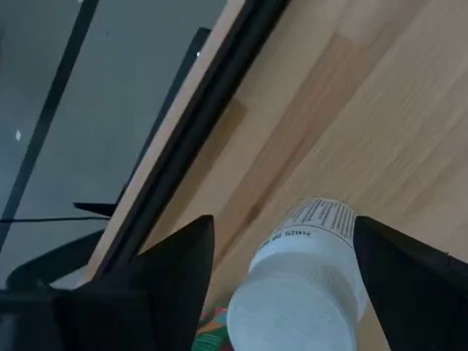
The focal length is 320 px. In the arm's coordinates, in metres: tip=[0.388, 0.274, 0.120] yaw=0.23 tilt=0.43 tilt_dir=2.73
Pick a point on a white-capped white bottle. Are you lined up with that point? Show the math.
White-capped white bottle: pixel (299, 292)
Where the gripper would land: (305, 219)
Error right in the picture ≈ 0.007 m
Error up in the picture ≈ -0.016 m
Picture right, in the arm's axes = (cos(yaw), sin(yaw)) = (cos(0.23), sin(0.23)) = (0.974, 0.228)
Picture up, in the arm's axes = (-sin(yaw), cos(yaw)) = (-0.228, 0.974)
Move = error right × picture right + error up × picture up = 0.007 × (0.974, 0.228) + (-0.016) × (-0.228, 0.974) = (0.010, -0.014) m
Goal = tip + move = (0.388, 0.274) + (0.010, -0.014) = (0.398, 0.260) m
Length of the move = √(0.010² + (-0.014)²) = 0.017 m
Lined up (within 0.02 m)? 0.017 < 0.02, so yes
